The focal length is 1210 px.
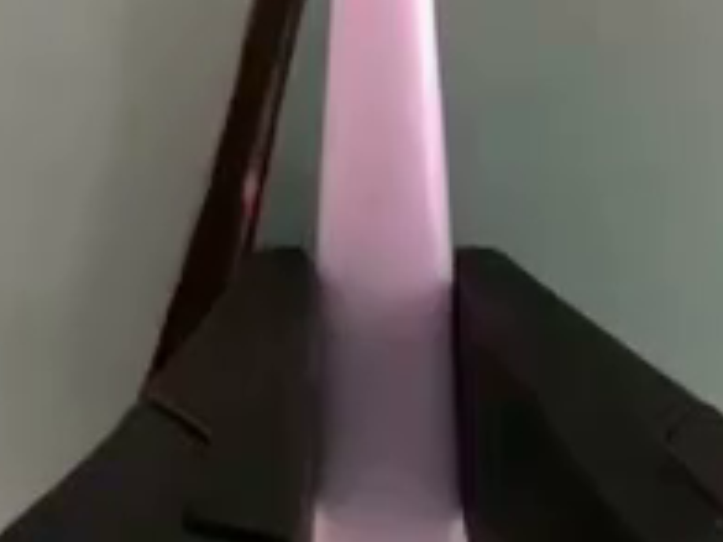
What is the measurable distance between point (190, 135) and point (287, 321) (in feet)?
0.079

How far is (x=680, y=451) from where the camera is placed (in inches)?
2.84

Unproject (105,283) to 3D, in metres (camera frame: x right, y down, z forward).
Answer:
(-0.023, 0.001, 0.107)

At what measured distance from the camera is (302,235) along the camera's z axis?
10.8 cm

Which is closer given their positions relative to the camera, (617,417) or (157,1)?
(617,417)

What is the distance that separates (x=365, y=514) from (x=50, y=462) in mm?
31

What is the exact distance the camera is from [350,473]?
0.309ft

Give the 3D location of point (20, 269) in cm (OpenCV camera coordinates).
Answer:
(-3.0, 0.0, 10.7)

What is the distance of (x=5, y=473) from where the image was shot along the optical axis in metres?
0.109

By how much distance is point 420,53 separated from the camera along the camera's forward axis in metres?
0.092

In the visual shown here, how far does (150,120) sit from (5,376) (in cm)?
2.6

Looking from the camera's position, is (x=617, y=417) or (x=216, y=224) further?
(x=216, y=224)

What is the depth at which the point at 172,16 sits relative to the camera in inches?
4.13

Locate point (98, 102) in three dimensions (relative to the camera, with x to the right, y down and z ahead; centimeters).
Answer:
(-2.3, -1.5, 10.5)

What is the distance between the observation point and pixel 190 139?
10.7cm

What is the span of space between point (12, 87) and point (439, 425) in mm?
47

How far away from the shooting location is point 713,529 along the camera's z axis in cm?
6.4

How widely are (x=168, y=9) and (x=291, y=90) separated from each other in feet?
0.043

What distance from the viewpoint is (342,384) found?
93 mm

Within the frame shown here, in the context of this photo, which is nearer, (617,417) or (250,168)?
(617,417)

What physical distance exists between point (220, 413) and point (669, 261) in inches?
2.06
